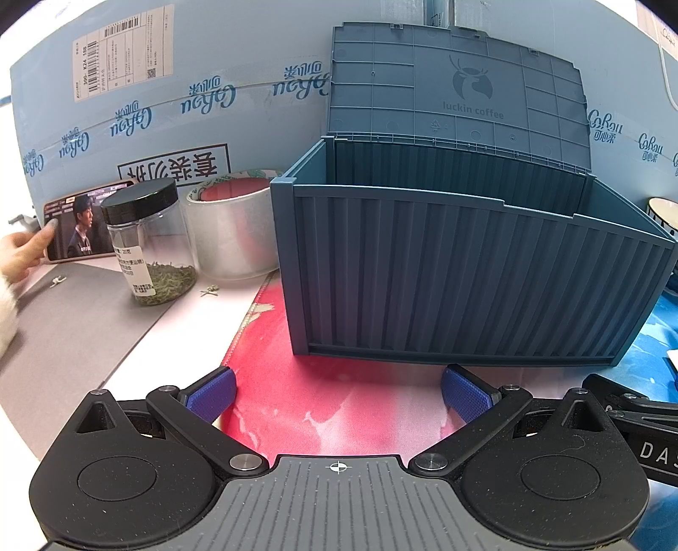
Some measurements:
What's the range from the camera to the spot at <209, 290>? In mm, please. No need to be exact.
222

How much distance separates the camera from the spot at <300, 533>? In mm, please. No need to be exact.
42

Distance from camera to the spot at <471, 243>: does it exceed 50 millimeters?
Yes

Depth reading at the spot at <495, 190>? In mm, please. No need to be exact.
201

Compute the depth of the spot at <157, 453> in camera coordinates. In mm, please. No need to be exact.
57

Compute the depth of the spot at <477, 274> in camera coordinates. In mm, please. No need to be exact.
127

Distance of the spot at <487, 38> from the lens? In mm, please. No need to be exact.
165

